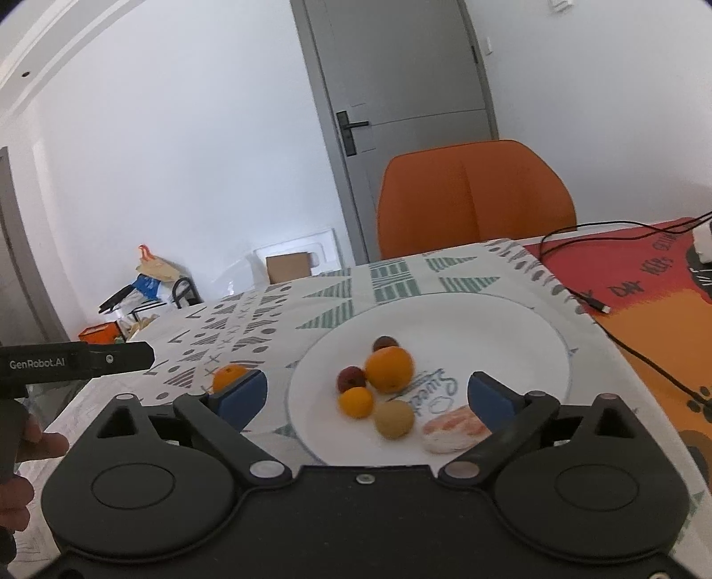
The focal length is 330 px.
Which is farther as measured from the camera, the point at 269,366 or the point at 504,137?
the point at 504,137

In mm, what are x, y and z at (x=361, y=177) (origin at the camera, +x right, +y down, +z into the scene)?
(-23, -600, 1633)

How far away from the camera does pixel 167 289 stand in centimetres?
167.0

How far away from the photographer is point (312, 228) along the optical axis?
1.75 metres

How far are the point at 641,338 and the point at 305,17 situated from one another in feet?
6.18

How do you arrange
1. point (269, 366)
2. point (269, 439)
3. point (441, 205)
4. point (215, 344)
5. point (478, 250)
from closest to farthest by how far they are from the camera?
1. point (269, 439)
2. point (269, 366)
3. point (215, 344)
4. point (478, 250)
5. point (441, 205)

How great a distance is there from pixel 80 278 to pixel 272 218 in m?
1.72

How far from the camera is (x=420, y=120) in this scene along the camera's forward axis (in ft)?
4.94

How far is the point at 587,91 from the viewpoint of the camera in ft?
2.31

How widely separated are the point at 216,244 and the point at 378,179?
99.8 cm

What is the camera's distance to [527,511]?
1.64 inches

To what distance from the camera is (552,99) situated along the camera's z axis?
3.011 ft

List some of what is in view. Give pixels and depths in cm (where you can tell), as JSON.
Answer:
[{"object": "orange chair", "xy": [476, 196], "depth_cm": 75.4}, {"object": "grey door", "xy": [401, 89], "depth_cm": 143.9}, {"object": "red mat", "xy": [645, 276], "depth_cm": 31.9}, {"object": "dark brown fruit", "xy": [385, 343]}, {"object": "dark red fruit", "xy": [352, 377], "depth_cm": 25.9}, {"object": "tan round fruit", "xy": [394, 419], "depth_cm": 21.1}]

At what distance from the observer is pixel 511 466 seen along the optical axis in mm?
55

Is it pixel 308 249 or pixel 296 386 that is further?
pixel 308 249

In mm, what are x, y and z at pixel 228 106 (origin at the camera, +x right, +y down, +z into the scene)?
(-735, -1010, 1462)

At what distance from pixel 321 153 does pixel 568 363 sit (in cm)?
163.6

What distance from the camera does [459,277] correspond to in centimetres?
42.4
